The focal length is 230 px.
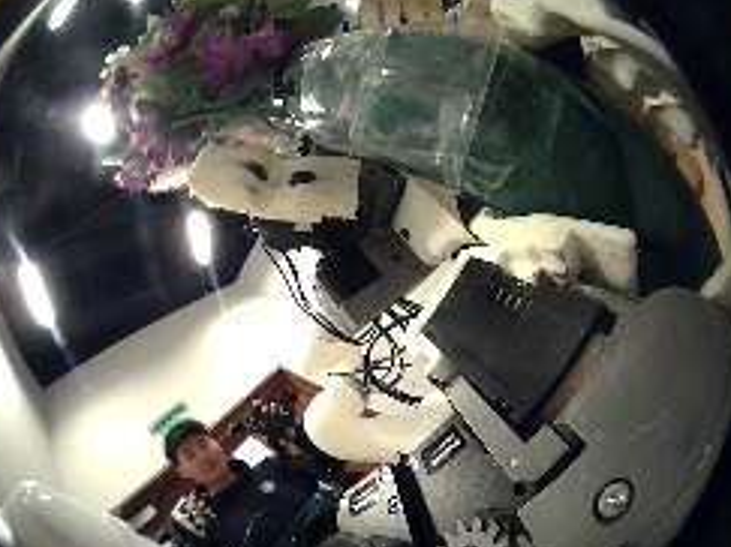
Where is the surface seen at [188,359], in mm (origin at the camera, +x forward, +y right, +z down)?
(1369, -1371, 654)

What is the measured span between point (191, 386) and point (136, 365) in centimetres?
64.0

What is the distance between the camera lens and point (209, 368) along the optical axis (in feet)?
4.412

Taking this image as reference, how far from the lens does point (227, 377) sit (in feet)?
4.300

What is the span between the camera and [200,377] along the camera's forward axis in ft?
4.130

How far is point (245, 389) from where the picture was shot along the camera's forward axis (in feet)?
4.120

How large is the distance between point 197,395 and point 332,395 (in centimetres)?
141.1

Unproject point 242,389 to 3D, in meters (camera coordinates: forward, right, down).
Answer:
(1.253, -0.805, 0.764)

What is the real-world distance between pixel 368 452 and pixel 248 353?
153.4 centimetres

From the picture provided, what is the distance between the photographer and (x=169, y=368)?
4.127ft

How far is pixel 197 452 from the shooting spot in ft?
1.422

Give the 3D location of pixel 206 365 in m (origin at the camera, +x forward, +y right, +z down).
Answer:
(1.360, -1.179, 0.675)

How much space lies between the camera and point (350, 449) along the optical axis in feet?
1.083

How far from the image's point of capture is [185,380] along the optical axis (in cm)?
120.8

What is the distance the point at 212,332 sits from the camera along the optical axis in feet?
5.434

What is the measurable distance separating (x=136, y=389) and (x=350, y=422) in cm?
184.6
